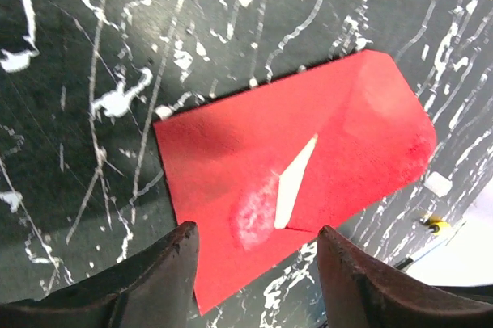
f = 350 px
**Question:** The distance from the gripper fingertips to the red envelope @ [286, 155] is what? (Unit: cm) Number only.
**Answer:** 5.5

